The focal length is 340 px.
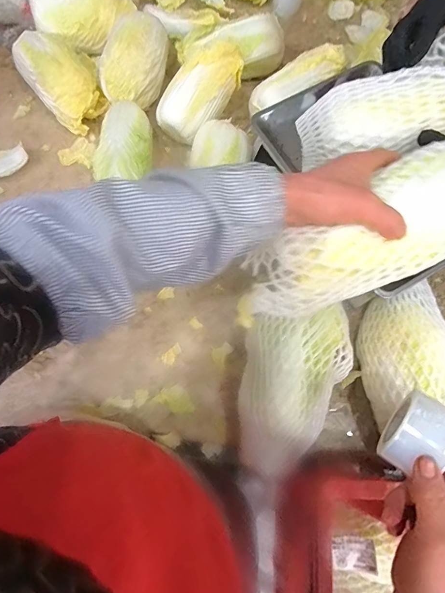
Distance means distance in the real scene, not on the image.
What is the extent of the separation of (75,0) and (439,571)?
0.892 metres

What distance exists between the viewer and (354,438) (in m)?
0.472

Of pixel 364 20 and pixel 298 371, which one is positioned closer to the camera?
pixel 298 371

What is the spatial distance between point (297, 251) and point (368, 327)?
0.768ft

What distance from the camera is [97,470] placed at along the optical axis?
9.78 inches

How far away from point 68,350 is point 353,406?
43.1cm

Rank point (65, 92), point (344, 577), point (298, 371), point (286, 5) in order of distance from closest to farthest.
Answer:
point (298, 371), point (344, 577), point (65, 92), point (286, 5)

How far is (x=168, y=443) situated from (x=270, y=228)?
338mm

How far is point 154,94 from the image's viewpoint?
618 millimetres

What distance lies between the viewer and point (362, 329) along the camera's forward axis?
494 mm

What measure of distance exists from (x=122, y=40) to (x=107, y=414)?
2.009 ft

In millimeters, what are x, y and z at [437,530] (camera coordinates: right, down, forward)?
(152, 166, 242)

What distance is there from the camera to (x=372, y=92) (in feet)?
1.266

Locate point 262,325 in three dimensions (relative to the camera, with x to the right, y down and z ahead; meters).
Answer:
(0.053, 0.038, 0.447)

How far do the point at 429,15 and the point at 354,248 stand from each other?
0.303 metres

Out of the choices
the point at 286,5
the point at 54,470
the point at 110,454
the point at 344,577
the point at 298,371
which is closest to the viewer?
the point at 54,470

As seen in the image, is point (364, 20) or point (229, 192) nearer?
point (229, 192)

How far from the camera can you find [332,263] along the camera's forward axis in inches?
12.17

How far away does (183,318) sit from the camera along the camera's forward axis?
0.530 m

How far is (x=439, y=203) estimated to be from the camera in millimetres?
319

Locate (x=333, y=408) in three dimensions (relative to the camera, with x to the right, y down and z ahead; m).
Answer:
(0.160, 0.162, 0.491)

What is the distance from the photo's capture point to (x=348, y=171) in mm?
317

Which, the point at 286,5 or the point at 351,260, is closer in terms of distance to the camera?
the point at 351,260
